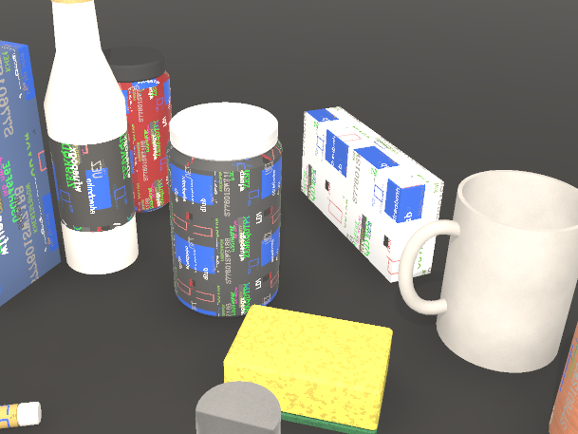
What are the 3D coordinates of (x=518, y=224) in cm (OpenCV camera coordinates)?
(16.9, 0.6, 52.0)

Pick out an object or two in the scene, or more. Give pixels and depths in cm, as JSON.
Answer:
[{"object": "bottle", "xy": [88, 136], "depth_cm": 51.2}, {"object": "sponge", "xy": [314, 367], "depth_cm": 42.5}, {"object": "jar", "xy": [225, 207], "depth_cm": 47.3}, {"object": "mug", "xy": [505, 268], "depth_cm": 44.6}]

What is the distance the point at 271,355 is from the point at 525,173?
22.3 cm

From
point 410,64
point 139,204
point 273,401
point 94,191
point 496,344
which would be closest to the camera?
point 273,401

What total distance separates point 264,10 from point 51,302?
977 mm

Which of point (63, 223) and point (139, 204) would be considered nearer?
point (63, 223)

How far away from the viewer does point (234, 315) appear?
51.9cm

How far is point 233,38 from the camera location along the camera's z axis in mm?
1200

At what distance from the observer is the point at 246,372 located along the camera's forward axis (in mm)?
426

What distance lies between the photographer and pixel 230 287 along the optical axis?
505 mm

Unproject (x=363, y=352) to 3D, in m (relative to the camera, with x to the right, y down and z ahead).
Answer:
(0.046, 0.084, 0.437)

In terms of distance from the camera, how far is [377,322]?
527mm

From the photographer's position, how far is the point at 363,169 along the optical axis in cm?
58.0

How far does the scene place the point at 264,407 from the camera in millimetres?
249

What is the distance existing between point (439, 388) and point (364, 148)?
216mm

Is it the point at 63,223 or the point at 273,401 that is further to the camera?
the point at 63,223

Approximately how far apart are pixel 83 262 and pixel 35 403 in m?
0.160

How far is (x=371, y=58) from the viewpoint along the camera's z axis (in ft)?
3.664
